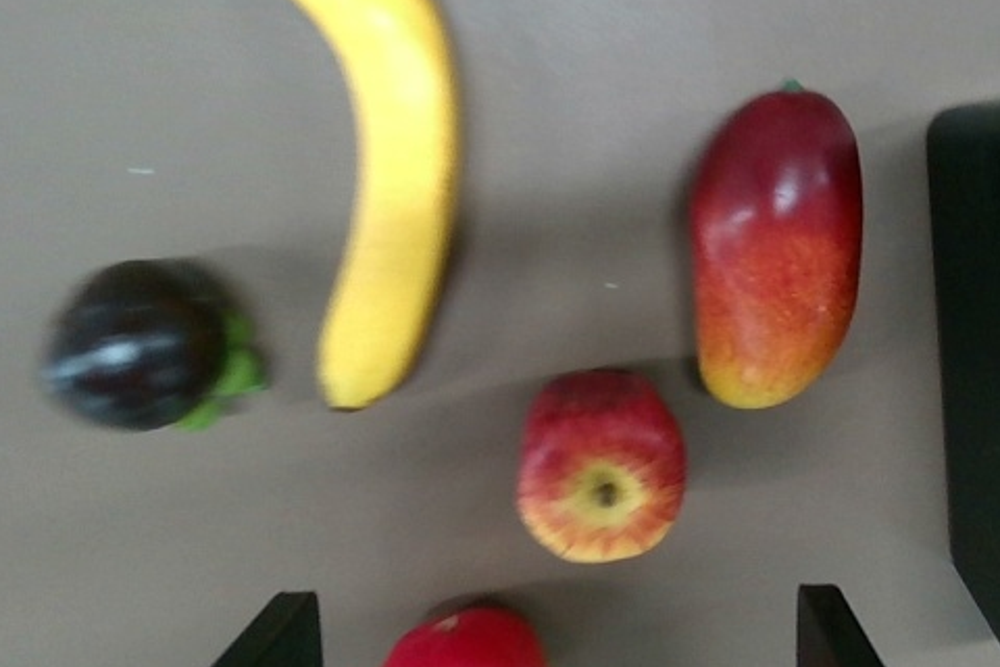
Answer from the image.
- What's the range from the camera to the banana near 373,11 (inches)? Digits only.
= 10.7
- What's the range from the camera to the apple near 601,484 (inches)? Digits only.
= 11.5
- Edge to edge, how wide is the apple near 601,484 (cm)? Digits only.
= 5.9
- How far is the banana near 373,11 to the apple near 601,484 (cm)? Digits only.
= 18.2
